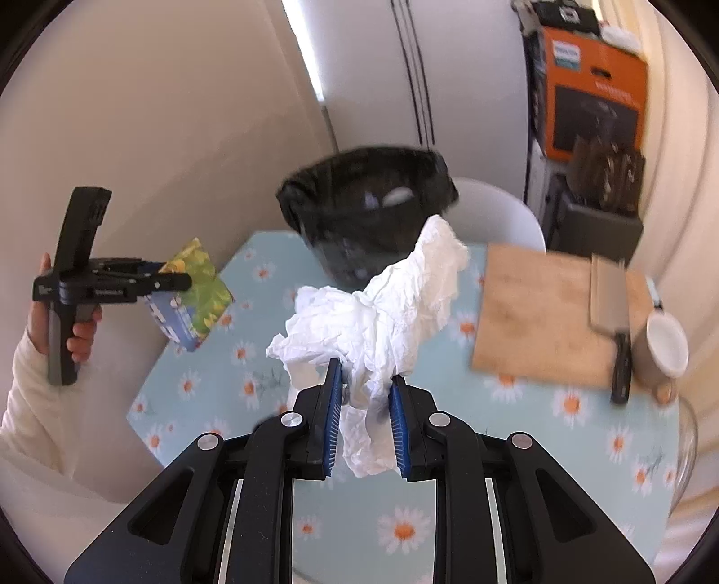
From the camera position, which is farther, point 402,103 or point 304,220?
point 402,103

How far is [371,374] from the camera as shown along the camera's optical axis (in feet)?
0.350

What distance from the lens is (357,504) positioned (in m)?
0.260

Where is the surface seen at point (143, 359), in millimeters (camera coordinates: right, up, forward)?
(-491, -137, 478)

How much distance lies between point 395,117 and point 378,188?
35.61 inches

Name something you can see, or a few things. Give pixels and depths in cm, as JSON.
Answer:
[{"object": "paper wad", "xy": [377, 314], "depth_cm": 11.4}]

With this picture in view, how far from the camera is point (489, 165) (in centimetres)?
112.3

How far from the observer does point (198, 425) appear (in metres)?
0.368

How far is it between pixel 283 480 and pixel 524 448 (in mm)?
63

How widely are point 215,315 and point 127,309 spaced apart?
1.307 feet

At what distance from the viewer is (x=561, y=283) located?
0.365 meters

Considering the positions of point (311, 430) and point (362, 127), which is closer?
point (311, 430)

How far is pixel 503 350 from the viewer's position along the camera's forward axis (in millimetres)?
328

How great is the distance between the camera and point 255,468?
0.182 feet

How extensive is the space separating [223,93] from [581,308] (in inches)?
37.27

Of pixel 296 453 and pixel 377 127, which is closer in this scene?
pixel 296 453

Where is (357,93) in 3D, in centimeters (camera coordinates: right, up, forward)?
(-0.3, 99.6, 106.7)

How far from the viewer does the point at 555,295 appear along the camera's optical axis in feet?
1.162
